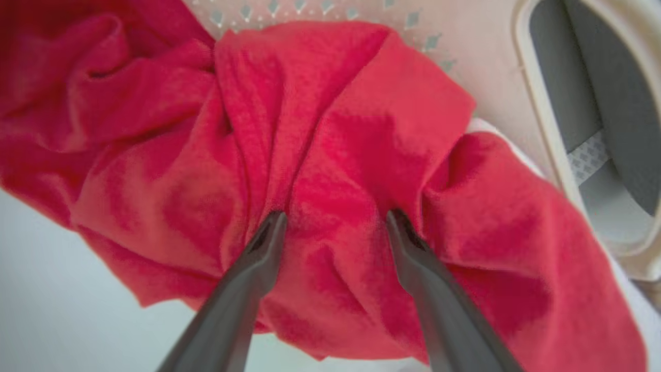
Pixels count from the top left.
Distance of point (285, 52) from the lens (inches)? Just the number.
Answer: 3.8
Can you tell how far point (255, 67) is from the camera (inches)? Just the number.
Answer: 3.9
please estimate depth for point (611, 91)
Measure in inches. Just the number.
Answer: 8.6
Any idea how far point (610, 103) is from point (606, 61) (inches)? Just the number.
Answer: 1.6
Is point (593, 156) more distant from the camera than 18 in? True or false?
Answer: False
What is the depth value of point (606, 61) (inches)? Just the number.
Answer: 8.2
What's the depth of point (350, 13) in this frame (inches)? Just the number.
Answer: 4.6
